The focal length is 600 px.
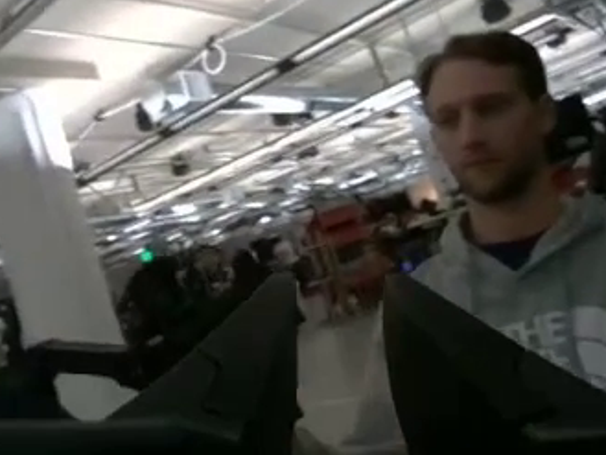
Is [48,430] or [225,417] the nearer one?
[48,430]

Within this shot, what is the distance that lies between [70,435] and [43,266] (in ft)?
9.128

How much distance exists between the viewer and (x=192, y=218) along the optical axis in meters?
4.192

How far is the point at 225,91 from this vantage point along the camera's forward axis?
12.379 ft

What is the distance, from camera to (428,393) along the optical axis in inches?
3.29

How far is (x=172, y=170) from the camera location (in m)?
4.241

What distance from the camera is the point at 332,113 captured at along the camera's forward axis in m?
4.375

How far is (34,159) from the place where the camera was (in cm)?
265.2

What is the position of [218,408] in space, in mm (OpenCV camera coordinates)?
(-9, 18, 62)

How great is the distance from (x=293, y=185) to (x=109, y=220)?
133.6 cm

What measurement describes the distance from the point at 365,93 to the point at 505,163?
12.423 ft

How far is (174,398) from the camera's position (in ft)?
0.209

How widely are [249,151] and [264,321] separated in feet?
14.158

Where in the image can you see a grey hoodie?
(559,321)

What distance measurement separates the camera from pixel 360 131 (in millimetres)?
4503

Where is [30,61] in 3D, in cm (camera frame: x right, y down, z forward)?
(-145.6, -88.4, 308.6)

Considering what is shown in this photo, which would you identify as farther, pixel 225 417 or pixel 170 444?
pixel 225 417
